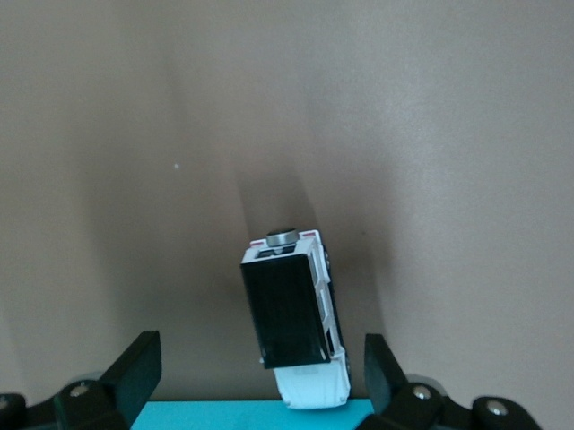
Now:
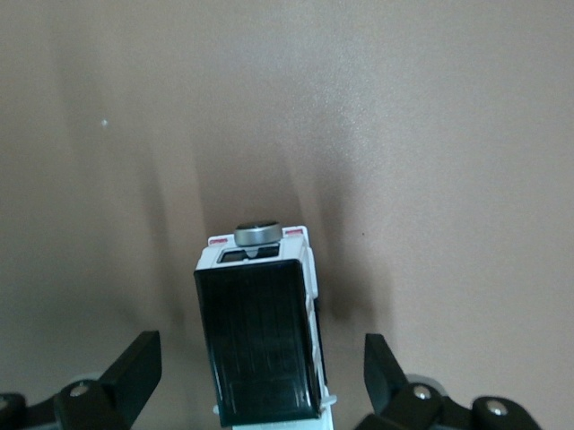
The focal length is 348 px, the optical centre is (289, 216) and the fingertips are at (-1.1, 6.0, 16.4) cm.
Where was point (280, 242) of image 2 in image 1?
[296, 242]
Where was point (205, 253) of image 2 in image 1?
[248, 252]
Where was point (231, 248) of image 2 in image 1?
[264, 248]
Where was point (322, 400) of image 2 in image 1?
[334, 352]
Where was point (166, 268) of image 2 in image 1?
[223, 260]
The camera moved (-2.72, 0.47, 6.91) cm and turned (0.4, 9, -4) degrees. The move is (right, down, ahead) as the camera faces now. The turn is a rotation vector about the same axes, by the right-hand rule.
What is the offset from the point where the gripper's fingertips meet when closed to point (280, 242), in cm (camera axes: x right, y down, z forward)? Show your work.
Same point in image 1: (296, 242)
Lens distortion: small
With the camera's turn undone = (296, 242) rotated by (-0.4, -9, 4) degrees = (239, 243)
Parallax in x = 239 - 280 = -41 px
Pixels from centre = 239 - 289 = -50 px
Depth = (focal length * move right - pixels from centre * move ahead) / parallax = (348 * (-2.72) - (-50) * 6.91) / (-41) = (-946.56 - (-345.5)) / (-41) = -601.06 / (-41) = 14.7 cm
Right of the camera = (x - centre x) * depth / focal length = (280 - 289) * 14.7 / 348 = -0.4 cm
Down from the camera = (y - centre y) * depth / focal length = (242 - 216) * 14.7 / 348 = 1.1 cm
Offset = (right, down, depth) - fingertips = (-0.4, 1.1, 14.7) - (-1.1, 6.0, 16.4) = (0.7, -4.9, -1.7) cm
If I closed now, would that point be between the fingertips? no
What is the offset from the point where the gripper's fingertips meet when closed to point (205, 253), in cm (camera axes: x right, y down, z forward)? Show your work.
Same point in image 1: (248, 252)
Lens distortion: small
With the camera's turn undone = (248, 252) rotated by (-0.4, -9, 4) degrees = (188, 251)
Parallax in x = 188 - 205 = -17 px
Pixels from centre = 188 - 289 = -101 px
Depth = (focal length * move right - pixels from centre * move ahead) / parallax = (348 * (-2.72) - (-101) * 6.91) / (-17) = (-946.56 - (-697.91)) / (-17) = -248.65 / (-17) = 14.6 cm
Right of the camera = (x - centre x) * depth / focal length = (205 - 289) * 14.6 / 348 = -3.5 cm
Down from the camera = (y - centre y) * depth / focal length = (253 - 216) * 14.6 / 348 = 1.6 cm
Offset = (right, down, depth) - fingertips = (-3.5, 1.6, 14.6) - (-1.1, 6.0, 16.4) = (-2.4, -4.4, -1.8) cm
If I closed now, would that point be between the fingertips? no
